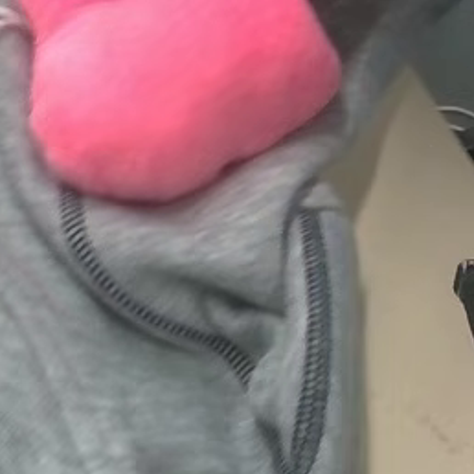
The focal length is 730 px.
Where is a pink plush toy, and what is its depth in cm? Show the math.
Pixel: (179, 68)
Edges: (32, 84), (315, 17)
Size in pixels = √((315 - 32)² + (84 - 17)²) = 291 px
Actual size ≈ 7.2 cm
Depth = focal length · actual size / size in pixels = 730 · 7.2 / 291 = 18.1 cm
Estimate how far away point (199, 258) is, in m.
0.17
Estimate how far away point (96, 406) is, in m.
0.17
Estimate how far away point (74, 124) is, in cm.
17.2
